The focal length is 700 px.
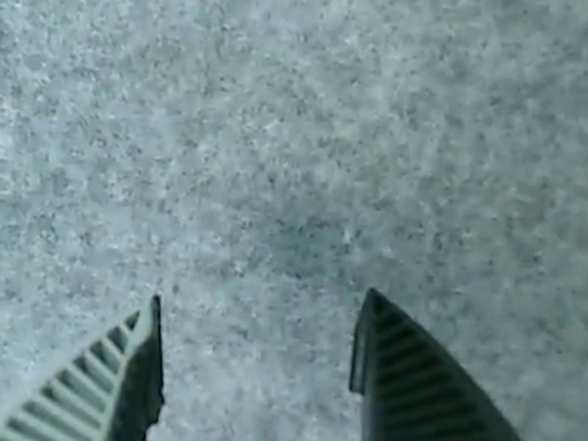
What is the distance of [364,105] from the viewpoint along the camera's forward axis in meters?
0.154

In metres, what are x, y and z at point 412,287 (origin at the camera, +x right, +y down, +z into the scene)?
(0.026, 0.015, 0.158)

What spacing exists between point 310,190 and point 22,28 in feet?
0.245

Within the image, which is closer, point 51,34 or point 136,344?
point 136,344

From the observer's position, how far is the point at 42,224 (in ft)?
0.520

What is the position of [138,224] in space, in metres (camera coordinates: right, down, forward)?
(-0.036, 0.001, 0.158)

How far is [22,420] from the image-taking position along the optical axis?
9.2cm

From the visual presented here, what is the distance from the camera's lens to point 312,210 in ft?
0.514

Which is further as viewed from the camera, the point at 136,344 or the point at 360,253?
the point at 360,253

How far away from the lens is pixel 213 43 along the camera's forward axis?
15.4 centimetres

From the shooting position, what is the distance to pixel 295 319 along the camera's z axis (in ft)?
0.522

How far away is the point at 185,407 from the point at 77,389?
0.065 meters

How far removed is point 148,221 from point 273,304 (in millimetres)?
35

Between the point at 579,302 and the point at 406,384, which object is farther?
the point at 579,302

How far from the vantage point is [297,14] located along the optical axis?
0.153 metres

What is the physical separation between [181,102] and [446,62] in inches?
2.30

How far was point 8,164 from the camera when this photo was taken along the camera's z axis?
157 mm

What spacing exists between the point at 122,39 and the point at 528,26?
0.088 m

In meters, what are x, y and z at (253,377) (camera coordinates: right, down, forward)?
(-0.009, 0.036, 0.160)

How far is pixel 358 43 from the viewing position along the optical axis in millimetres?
154

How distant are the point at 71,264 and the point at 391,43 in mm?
88
